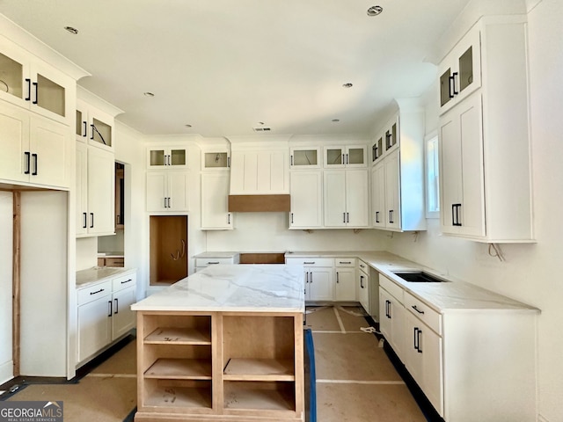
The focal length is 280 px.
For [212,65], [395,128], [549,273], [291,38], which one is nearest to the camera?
[549,273]

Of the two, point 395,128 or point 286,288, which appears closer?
point 286,288

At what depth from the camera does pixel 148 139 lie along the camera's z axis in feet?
15.8

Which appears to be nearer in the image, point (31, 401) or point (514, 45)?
point (514, 45)

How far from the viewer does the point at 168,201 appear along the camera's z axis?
4812 millimetres

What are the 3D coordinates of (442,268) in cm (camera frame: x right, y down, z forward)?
(167, 60, 295)

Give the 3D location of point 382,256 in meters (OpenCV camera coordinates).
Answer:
(1.57, 0.71, 4.44)

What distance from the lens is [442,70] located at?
2.29m

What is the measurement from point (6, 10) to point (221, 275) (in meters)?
2.56

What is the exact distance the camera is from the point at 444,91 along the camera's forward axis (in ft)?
7.52

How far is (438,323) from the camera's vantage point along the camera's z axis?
188 centimetres

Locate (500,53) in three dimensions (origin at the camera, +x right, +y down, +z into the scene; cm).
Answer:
(139, -101, 181)

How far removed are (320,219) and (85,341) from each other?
3.53 metres

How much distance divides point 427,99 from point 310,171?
84.1 inches

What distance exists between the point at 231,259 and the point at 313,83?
9.97 ft

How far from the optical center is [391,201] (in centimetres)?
376

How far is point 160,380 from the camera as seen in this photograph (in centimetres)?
216

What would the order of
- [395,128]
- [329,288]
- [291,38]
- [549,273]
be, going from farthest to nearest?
[329,288] > [395,128] > [291,38] > [549,273]

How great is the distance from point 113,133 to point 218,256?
2.35 metres

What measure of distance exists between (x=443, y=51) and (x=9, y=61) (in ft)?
10.8

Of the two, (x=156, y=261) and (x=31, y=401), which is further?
(x=156, y=261)

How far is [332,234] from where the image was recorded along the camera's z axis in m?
5.25

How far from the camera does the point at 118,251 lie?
540 centimetres
